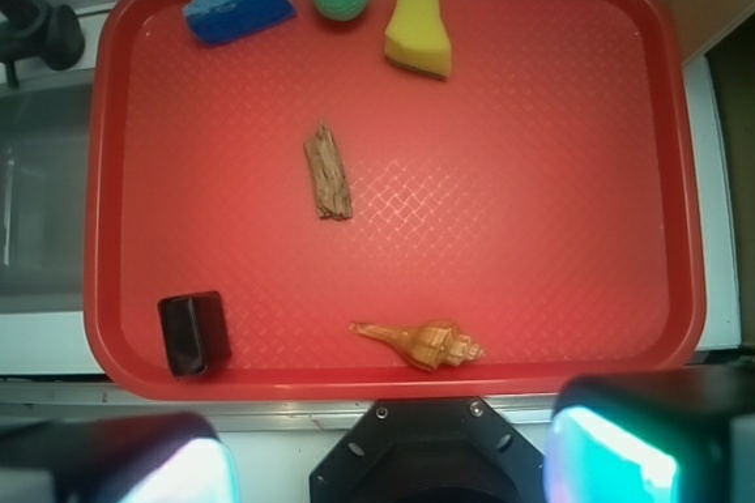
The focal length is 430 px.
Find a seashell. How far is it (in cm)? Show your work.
Location: (421, 344)
Edge pixels: (416, 327), (417, 368)
Span in pixels = √((417 − 416)² + (368 − 327)²) = 41 px
Actual span ≈ 2.5 cm
Depth = focal length × actual span / span in pixels = 430 × 2.5 / 41 = 26.2 cm
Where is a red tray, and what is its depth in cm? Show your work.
Location: (549, 229)
Edge pixels: (89, 184), (695, 184)
Span in pixels = 695 − 89 = 606 px
Actual span ≈ 40.6 cm
Depth = focal length × actual span / span in pixels = 430 × 40.6 / 606 = 28.8 cm
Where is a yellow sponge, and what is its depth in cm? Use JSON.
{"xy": [419, 29], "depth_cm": 27.3}
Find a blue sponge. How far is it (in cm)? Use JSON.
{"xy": [238, 7], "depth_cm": 27.6}
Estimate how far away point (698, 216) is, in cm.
28.0
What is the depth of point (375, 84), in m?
0.294
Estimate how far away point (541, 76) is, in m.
0.297
